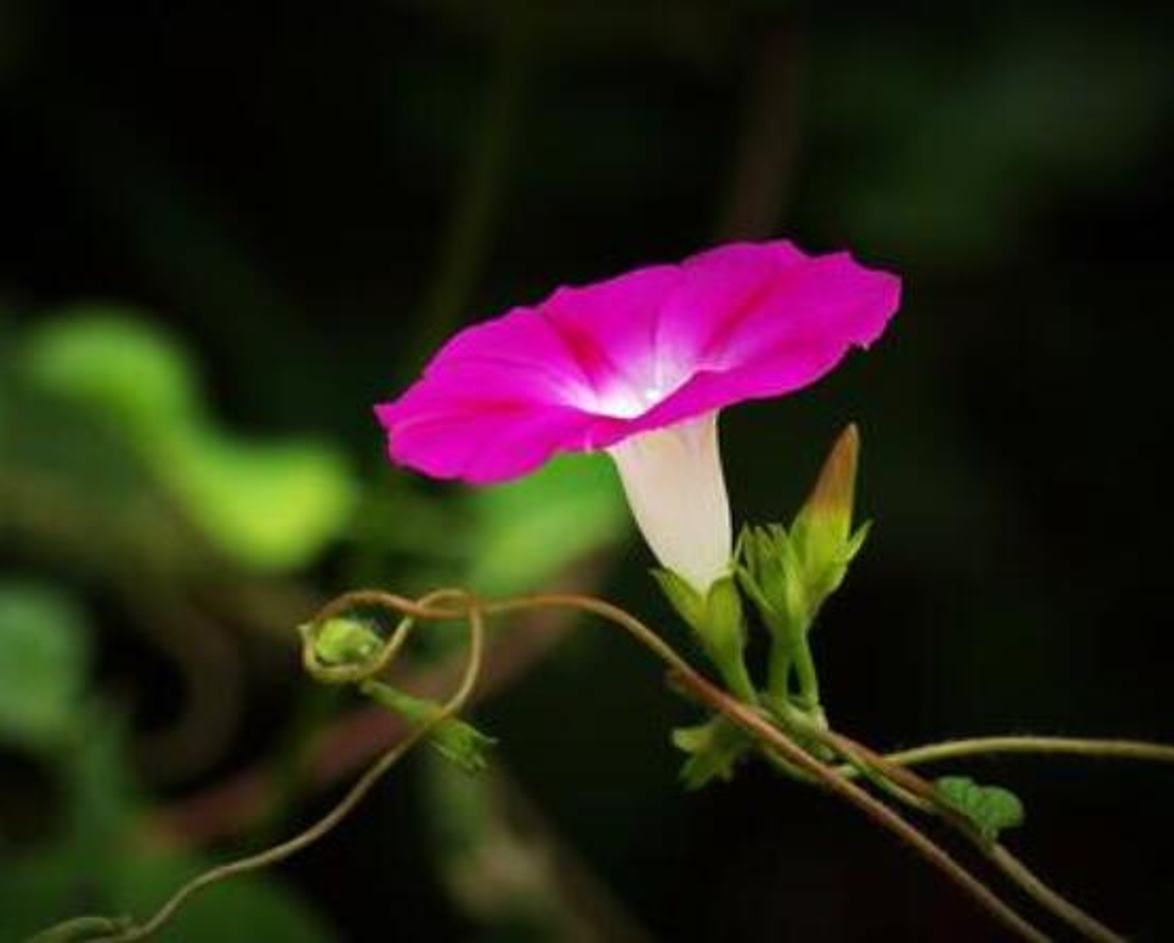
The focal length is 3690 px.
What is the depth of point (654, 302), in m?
0.468
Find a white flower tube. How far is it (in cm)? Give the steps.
Position in the image: (680, 498)
Edges: (661, 430), (708, 591)
Size in pixels = sqrt((708 - 661)**2 + (591 - 430)**2) = 168 px
Physical size ~ 2.1 cm
Depth = focal length * physical size / size in pixels = 3690 * 2.1 / 168 = 46.1 cm
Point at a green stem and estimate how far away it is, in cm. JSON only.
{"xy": [805, 676], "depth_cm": 44.9}
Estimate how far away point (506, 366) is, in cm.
46.5
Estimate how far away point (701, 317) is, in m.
0.470
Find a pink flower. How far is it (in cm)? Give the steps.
Position in the image: (644, 379)
Edges: (393, 455), (899, 298)
Size in pixels = sqrt((899 - 393)**2 + (455 - 298)**2) = 530 px
Physical size ~ 6.6 cm
Depth = focal length * physical size / size in pixels = 3690 * 6.6 / 530 = 46.0 cm
